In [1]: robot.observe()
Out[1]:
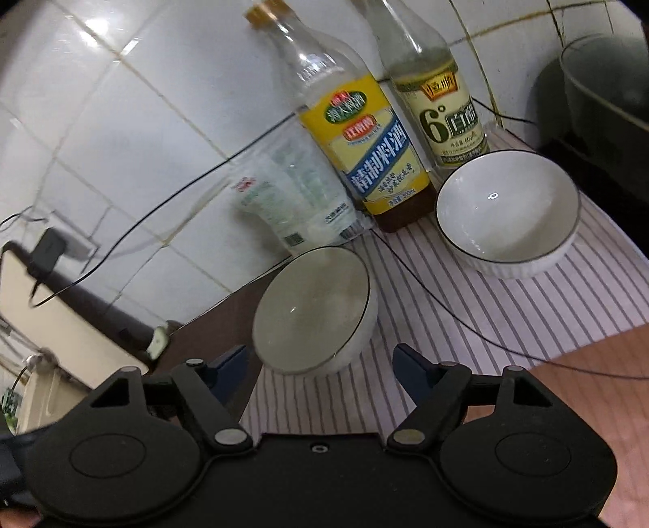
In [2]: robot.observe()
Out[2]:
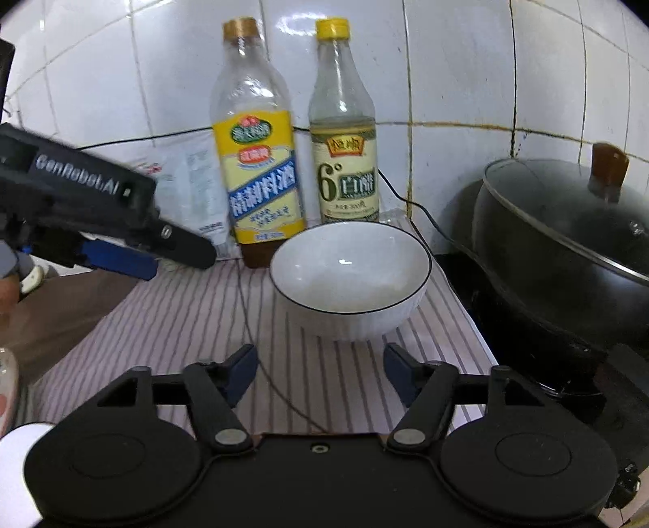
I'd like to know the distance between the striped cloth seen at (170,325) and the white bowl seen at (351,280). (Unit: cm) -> about 17.5 cm
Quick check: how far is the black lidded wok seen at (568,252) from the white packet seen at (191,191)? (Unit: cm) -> about 35.3 cm
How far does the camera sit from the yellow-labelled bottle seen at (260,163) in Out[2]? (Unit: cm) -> about 25.9 cm
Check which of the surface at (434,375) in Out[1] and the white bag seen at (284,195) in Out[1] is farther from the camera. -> the white bag seen at (284,195) in Out[1]
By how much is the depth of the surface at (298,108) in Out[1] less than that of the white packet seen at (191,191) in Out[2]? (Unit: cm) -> 8.0 cm
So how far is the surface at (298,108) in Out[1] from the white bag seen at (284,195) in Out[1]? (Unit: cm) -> about 10.1 cm
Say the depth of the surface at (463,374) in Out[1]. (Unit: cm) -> about 8.5 cm
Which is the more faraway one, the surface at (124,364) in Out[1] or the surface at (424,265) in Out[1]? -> the surface at (124,364) in Out[1]
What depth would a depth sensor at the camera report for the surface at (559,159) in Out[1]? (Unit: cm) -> about 26.7 cm
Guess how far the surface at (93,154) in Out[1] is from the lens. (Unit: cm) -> about 25.8 cm
